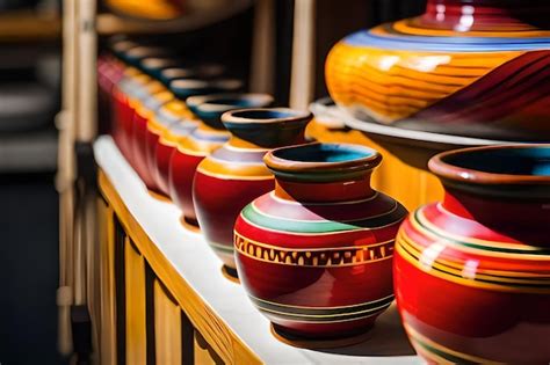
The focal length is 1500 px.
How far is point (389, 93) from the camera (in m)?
1.649
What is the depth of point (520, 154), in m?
1.383
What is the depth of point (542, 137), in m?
1.548
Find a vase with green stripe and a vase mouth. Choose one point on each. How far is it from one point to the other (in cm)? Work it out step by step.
Vase with green stripe: pixel (320, 243), depth ≈ 145.4 cm
Vase mouth: pixel (323, 161), depth ≈ 157.3 cm
Difference in the image plane ≈ 8.2 cm
Depth difference = 157.3 − 145.4 = 11.9 cm
Straight-line distance = √(difference in the image plane² + depth difference²) = √(8.2² + 11.9²) = 14.5 cm
